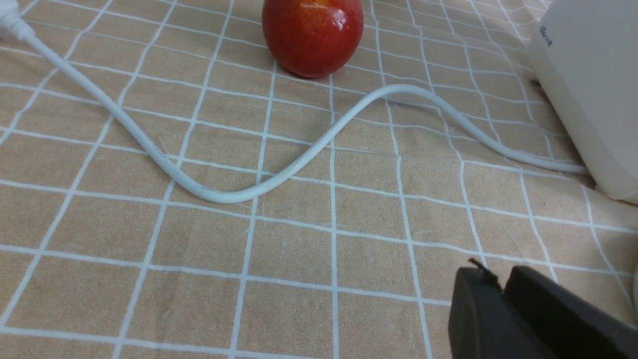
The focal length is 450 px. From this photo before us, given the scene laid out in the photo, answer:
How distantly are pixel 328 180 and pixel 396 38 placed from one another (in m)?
0.236

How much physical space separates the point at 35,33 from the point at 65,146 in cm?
10.6

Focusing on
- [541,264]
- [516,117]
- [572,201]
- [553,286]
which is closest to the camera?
[553,286]

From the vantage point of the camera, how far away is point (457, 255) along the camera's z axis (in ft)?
0.903

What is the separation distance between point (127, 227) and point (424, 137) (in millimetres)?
227

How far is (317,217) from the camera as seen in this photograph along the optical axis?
25.8 cm

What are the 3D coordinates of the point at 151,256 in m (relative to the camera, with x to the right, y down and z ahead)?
(-0.078, 0.033, 0.208)

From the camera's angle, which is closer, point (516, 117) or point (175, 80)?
point (175, 80)

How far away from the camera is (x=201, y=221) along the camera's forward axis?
0.230m

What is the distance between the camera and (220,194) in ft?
0.793

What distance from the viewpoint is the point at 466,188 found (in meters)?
0.325

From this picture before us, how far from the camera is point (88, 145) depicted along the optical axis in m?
0.240

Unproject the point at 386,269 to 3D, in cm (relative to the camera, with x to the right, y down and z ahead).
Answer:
(3.6, 4.6, 24.9)

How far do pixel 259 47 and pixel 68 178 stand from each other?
193 mm

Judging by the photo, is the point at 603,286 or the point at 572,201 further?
the point at 572,201

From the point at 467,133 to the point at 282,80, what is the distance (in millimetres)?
155

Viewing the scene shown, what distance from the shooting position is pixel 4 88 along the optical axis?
248mm

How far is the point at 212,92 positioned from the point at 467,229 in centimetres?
19.2

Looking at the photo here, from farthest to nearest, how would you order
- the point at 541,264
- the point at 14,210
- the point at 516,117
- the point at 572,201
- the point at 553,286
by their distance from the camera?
1. the point at 516,117
2. the point at 572,201
3. the point at 541,264
4. the point at 14,210
5. the point at 553,286

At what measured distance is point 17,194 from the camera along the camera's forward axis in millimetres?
207

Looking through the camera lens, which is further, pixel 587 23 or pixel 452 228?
pixel 587 23

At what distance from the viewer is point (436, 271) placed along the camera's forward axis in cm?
26.0

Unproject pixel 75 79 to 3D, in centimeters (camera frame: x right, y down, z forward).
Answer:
(-14.4, -6.1, 26.3)
